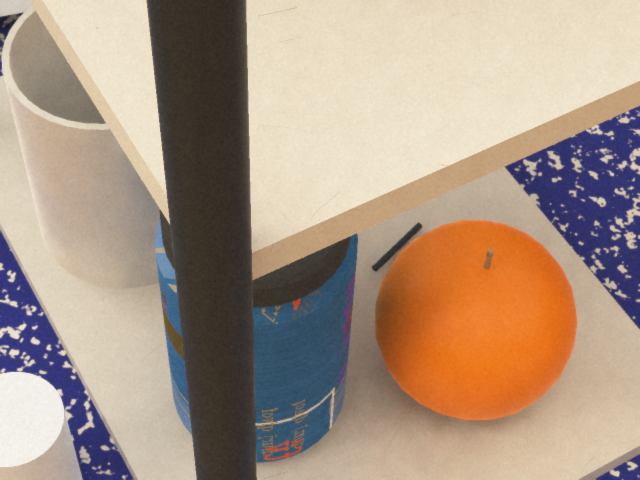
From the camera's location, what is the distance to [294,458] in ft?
1.806

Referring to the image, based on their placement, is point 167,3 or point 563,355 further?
point 563,355

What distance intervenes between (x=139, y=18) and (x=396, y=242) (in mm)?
302

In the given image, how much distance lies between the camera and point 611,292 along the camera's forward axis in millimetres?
616

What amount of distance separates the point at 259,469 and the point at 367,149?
0.267 meters

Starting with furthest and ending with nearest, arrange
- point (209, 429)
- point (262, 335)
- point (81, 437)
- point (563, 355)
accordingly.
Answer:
point (81, 437) > point (563, 355) > point (262, 335) > point (209, 429)

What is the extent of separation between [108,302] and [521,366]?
7.50 inches

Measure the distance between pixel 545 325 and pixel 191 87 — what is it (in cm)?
31.2

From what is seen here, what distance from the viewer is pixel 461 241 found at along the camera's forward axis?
0.526m

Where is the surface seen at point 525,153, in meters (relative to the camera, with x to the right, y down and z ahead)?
(0.049, -0.021, 0.321)

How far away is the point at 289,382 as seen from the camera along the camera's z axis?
0.494 metres

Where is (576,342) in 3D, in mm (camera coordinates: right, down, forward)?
(113, 45, 587)

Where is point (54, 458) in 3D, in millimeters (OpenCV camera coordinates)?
(-97, 80, 488)

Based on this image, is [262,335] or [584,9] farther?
[262,335]

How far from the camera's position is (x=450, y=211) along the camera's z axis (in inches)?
24.73

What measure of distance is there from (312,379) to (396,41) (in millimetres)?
201

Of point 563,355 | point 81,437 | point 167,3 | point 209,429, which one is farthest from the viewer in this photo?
point 81,437

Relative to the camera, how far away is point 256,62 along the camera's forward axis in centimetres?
32.4

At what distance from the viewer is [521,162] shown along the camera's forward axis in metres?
0.661

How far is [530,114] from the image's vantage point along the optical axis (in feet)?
1.037

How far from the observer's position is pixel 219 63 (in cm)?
22.5

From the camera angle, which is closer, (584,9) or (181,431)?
(584,9)

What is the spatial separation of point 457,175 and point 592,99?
0.039 meters
